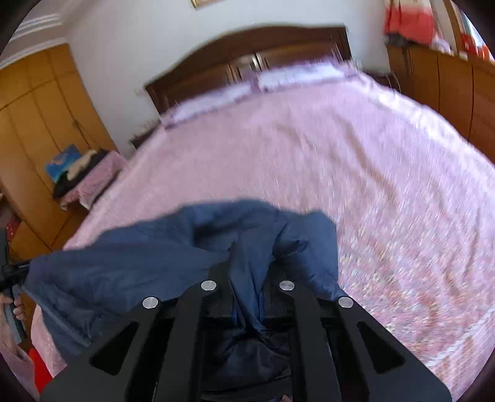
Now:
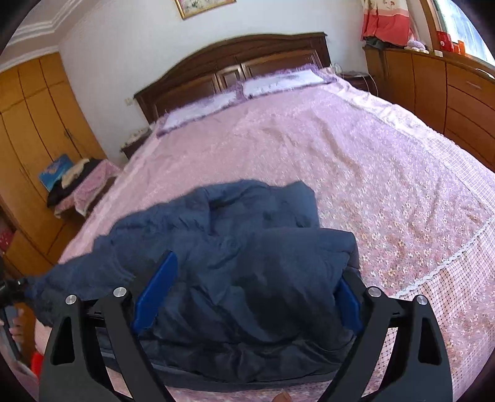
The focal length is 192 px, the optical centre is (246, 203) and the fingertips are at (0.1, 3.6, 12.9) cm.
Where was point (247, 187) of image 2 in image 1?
[248, 211]
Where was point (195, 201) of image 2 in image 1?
[176, 226]
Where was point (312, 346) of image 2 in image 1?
out of view
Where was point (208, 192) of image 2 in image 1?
[195, 214]
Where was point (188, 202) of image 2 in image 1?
[168, 226]
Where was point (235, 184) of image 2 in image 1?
[233, 204]
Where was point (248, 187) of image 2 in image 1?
[250, 210]
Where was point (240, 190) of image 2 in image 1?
[238, 213]
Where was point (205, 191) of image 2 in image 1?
[192, 212]
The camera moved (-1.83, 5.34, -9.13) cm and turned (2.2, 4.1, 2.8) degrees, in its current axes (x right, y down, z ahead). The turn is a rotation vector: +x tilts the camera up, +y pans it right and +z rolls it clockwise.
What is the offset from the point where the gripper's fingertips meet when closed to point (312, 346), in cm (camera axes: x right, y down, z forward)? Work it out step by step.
Same point in image 1: out of view, so can't triangulate
Depth: about 12.0 cm
Right of the camera: about 5.5 cm
Down from the camera: about 12.0 cm
Offset = (right, down, depth) - fingertips = (5.5, 12.0, 12.0) - (0.1, 3.6, 12.9) = (5.4, 8.4, -0.9) cm
Would closing now pinch that exact spot? no
